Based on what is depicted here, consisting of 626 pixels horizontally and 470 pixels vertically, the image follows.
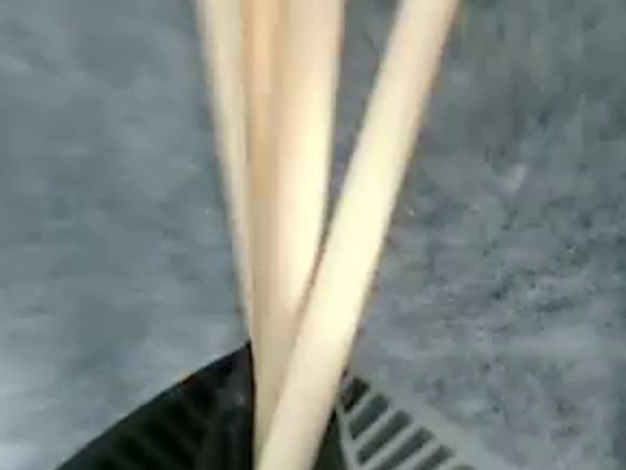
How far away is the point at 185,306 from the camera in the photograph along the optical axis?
0.535 feet

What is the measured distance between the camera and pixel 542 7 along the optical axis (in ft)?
0.466

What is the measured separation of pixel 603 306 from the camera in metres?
0.154

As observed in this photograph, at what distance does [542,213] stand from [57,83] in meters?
0.079

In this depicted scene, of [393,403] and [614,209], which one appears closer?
[393,403]

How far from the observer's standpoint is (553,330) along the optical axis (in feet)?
0.513

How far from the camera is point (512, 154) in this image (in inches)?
5.87

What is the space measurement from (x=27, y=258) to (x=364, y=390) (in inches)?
2.70

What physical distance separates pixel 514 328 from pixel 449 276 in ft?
0.045

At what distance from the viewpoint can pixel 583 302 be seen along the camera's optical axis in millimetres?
155

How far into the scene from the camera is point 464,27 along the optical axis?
5.68 inches

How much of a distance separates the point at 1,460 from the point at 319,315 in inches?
3.27

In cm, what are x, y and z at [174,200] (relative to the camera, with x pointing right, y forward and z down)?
(-2.2, 15.8, -0.6)

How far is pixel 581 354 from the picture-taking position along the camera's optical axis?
15.7 centimetres

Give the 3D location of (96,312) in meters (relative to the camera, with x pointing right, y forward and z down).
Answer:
(-0.037, 0.165, 0.013)

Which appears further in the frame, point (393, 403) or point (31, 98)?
point (31, 98)

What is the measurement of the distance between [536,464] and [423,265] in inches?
1.56

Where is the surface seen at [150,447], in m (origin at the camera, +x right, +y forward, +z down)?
(-0.018, 0.110, 0.024)

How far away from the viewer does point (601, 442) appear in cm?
16.1

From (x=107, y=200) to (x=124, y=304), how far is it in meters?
0.018

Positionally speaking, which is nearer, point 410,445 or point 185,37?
point 410,445
